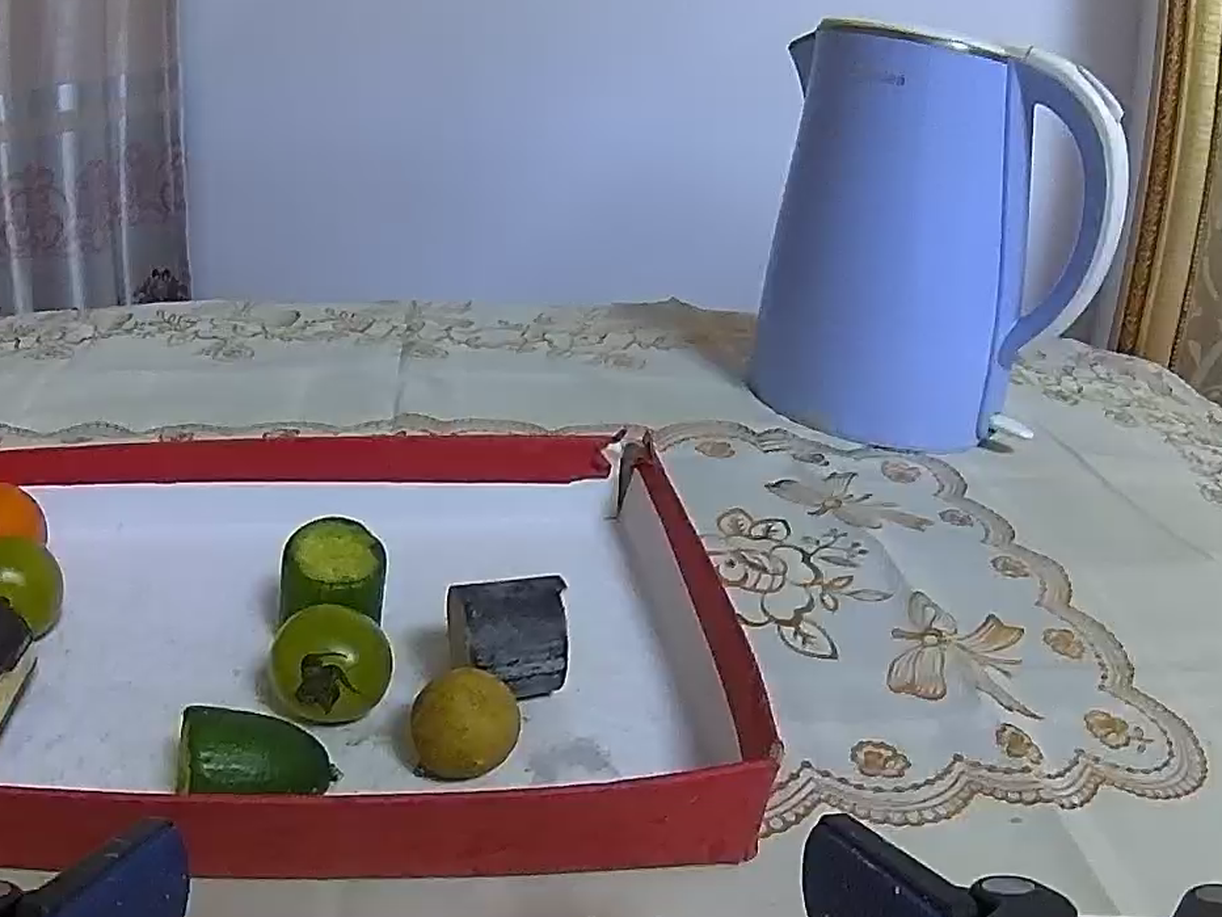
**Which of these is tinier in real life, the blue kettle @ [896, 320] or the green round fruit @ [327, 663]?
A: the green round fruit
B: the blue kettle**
A: the green round fruit

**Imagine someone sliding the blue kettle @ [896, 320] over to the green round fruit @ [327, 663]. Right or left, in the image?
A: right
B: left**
B: left

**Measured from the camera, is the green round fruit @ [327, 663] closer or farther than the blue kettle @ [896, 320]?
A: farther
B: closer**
B: closer

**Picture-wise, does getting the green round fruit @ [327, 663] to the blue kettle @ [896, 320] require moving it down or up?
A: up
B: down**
A: up

